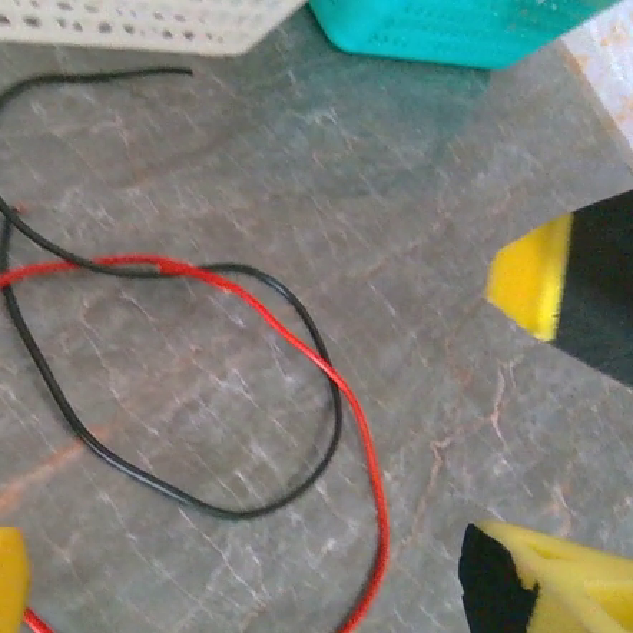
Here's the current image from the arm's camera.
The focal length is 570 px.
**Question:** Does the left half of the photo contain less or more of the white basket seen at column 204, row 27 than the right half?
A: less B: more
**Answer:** B

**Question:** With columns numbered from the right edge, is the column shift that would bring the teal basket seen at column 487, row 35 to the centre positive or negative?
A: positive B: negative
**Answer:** A

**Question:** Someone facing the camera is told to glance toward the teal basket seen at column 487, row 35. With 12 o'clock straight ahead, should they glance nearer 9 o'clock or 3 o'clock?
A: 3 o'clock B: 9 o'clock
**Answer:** B

